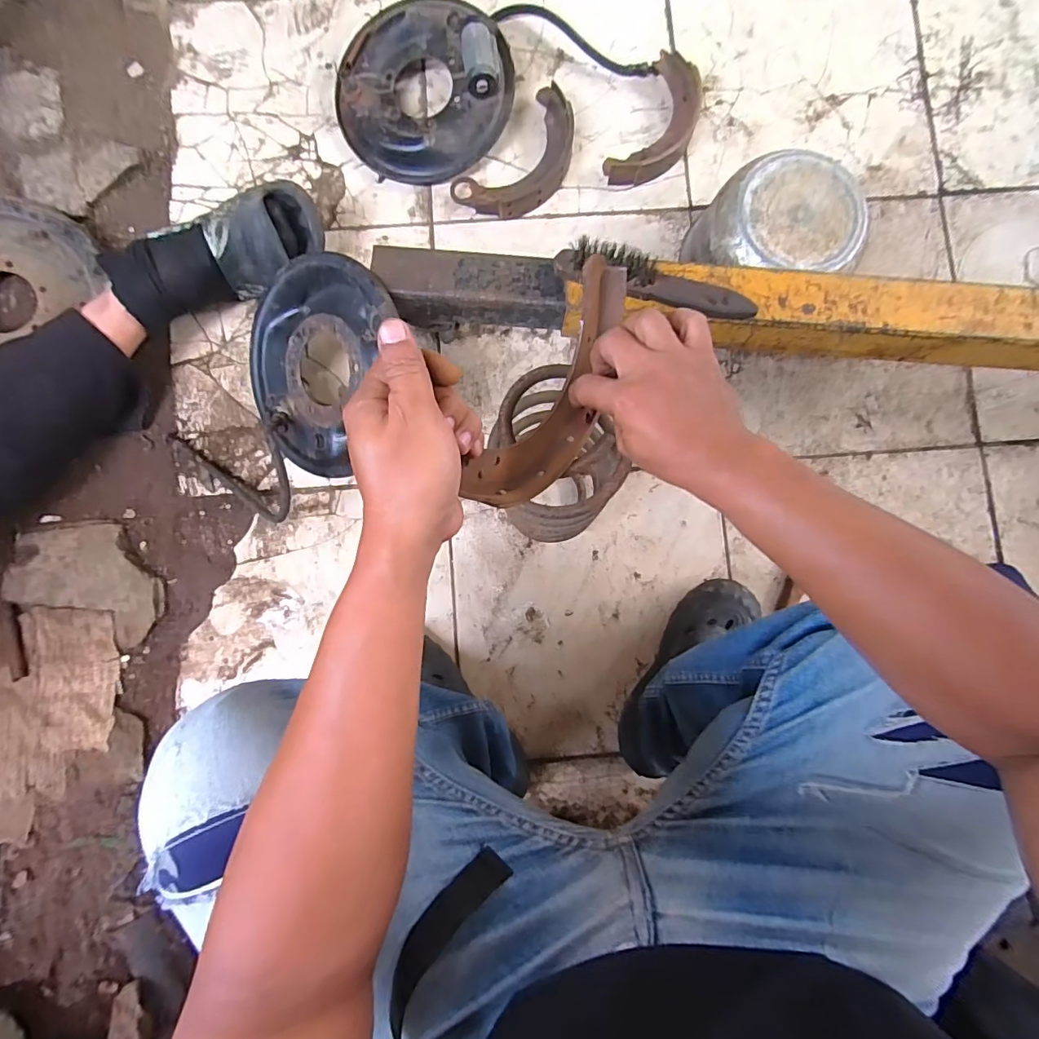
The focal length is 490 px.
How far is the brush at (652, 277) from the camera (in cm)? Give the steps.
Edge pixels: (557, 253), (757, 311)
True size across the line of sight ≈ 23.6 cm
Size in pixels = √((757 - 557)² + (311 - 253)²) = 208 px
Distance = focal length · true size / size in pixels = 490 · 23.6 / 208 = 55.6 cm
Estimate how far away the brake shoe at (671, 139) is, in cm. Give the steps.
Edge pixels: (679, 53), (611, 185)
True size across the line of sight ≈ 23.0 cm
Size in pixels = √((679 - 611)² + (185 - 53)²) = 148 px
Distance = focal length · true size / size in pixels = 490 · 23.0 / 148 = 76.1 cm
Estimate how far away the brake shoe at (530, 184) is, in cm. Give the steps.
Edge pixels: (562, 91), (457, 204)
True size across the line of sight ≈ 23.6 cm
Size in pixels = √((562 - 457)² + (204 - 91)²) = 154 px
Distance = focal length · true size / size in pixels = 490 · 23.6 / 154 = 75.1 cm
